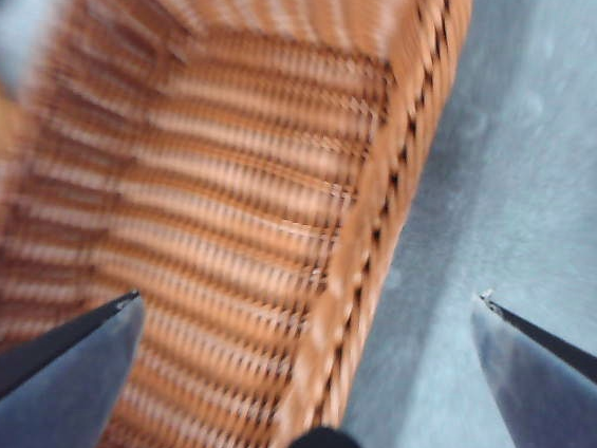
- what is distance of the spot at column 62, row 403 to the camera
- Around 3.6 inches.
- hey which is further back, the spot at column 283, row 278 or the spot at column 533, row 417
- The spot at column 283, row 278.
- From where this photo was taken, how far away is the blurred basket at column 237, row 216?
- Around 9.9 inches.
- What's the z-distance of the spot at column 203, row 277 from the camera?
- Around 10.0 inches.
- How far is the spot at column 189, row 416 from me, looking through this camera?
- Around 9.8 inches.
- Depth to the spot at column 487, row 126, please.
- Around 8.5 inches.
